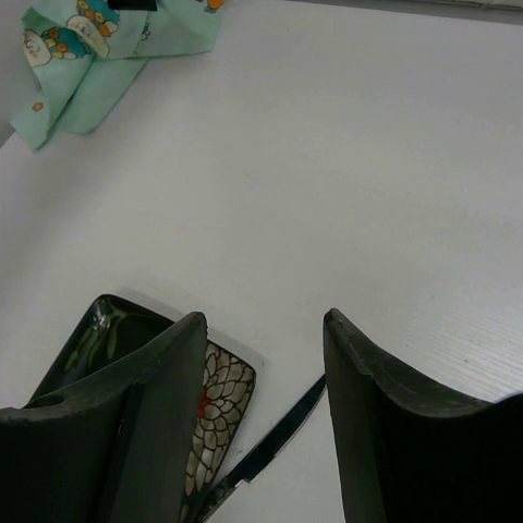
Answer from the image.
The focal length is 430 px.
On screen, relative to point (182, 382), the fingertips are higher.
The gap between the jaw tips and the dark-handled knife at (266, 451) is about 22.9 cm.
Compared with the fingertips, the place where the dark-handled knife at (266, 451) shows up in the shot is lower.
